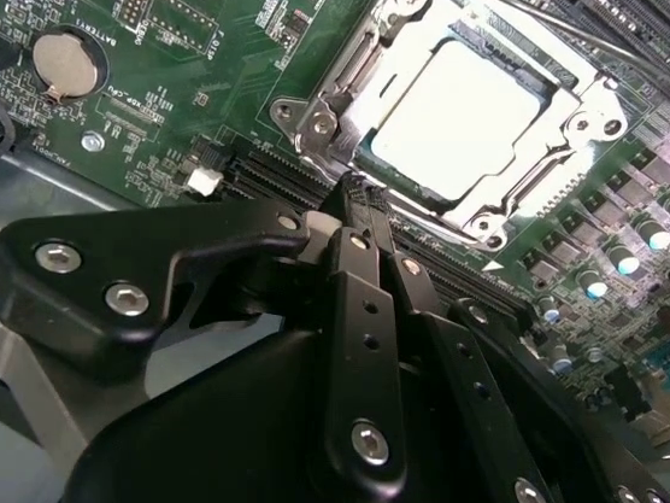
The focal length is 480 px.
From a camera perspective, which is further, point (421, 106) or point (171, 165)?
point (171, 165)

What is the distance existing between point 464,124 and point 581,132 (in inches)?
1.50

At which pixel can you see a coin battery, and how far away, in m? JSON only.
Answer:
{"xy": [65, 62], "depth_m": 0.144}

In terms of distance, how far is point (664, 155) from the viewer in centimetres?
16.4

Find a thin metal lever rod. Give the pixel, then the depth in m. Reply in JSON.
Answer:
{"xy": [518, 1], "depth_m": 0.136}

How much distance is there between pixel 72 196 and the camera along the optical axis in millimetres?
169

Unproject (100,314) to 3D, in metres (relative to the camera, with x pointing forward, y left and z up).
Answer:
(0.065, 0.032, -0.009)

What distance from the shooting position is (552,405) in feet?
0.319

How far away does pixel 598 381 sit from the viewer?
234 millimetres

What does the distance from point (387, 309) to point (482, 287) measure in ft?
0.367

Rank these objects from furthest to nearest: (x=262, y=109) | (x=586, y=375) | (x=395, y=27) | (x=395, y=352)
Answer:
(x=586, y=375)
(x=262, y=109)
(x=395, y=27)
(x=395, y=352)

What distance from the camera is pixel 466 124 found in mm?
151

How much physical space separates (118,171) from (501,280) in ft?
0.510

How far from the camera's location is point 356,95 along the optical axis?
147 millimetres

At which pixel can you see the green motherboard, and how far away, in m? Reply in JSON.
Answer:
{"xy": [216, 19], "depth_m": 0.141}

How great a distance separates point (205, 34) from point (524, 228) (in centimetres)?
13.2

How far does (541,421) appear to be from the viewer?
97mm

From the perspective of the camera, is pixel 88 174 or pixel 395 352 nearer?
pixel 395 352

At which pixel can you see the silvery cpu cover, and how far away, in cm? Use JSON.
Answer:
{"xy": [342, 75], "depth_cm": 14.5}

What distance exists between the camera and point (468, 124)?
15.1cm

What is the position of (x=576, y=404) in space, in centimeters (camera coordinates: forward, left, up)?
(10.2, -5.1, -3.2)
